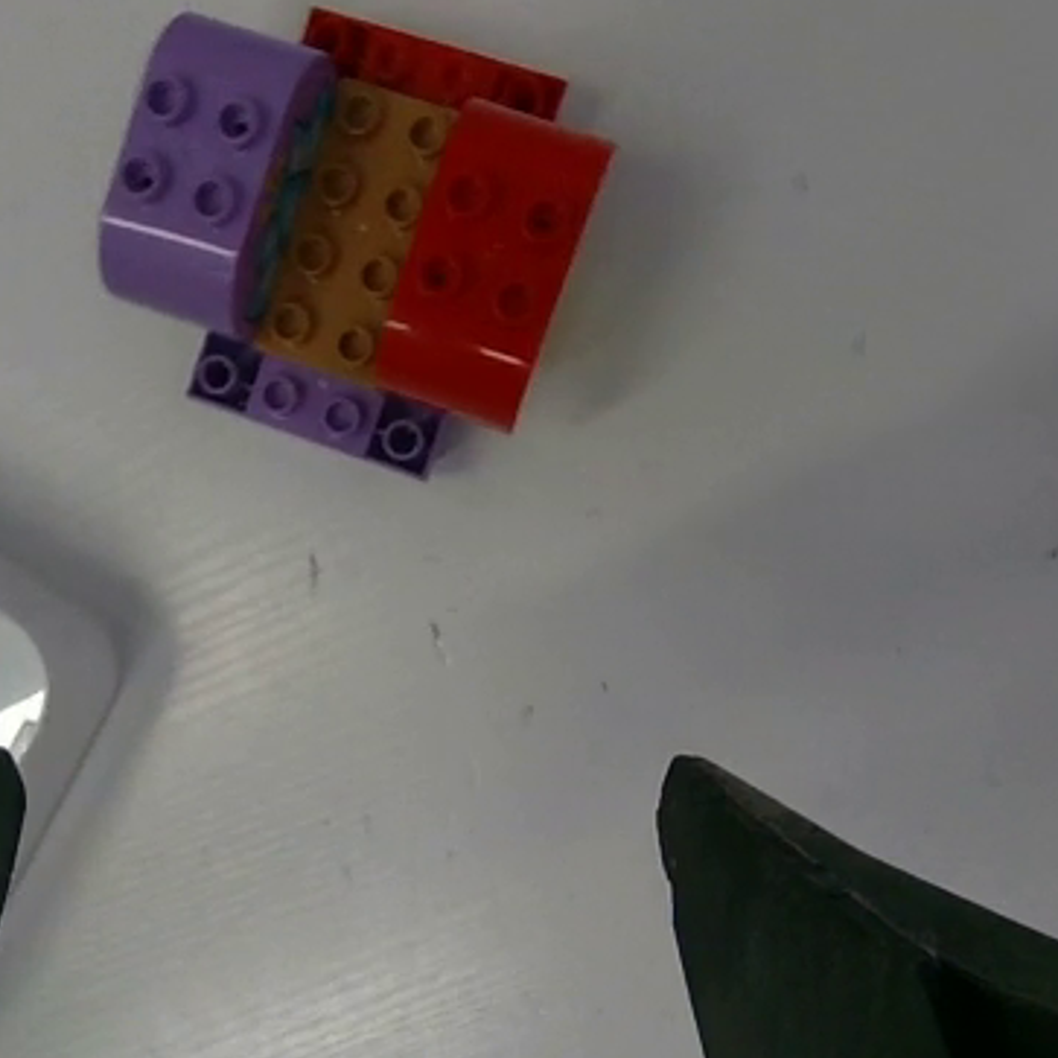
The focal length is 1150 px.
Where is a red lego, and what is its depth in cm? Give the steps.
Position in the image: (517, 179)
Opposite edges: (436, 403), (538, 121)
Size in pixels = √((538 − 436)² + (403 − 121)²) = 300 px
True size ≈ 5.9 cm
Distance from the camera = focal length × true size ÷ size in pixels = 1150 × 5.9 ÷ 300 = 22.6 cm
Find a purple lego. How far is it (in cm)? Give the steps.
Position in the image: (231, 100)
Opposite edges: (166, 311), (255, 34)
Size in pixels = √((255 − 166)² + (311 − 34)²) = 291 px
True size ≈ 5.9 cm
Distance from the camera = focal length × true size ÷ size in pixels = 1150 × 5.9 ÷ 291 = 23.3 cm
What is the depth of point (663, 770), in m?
0.283
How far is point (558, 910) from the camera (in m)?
0.291
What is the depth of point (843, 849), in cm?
11.0
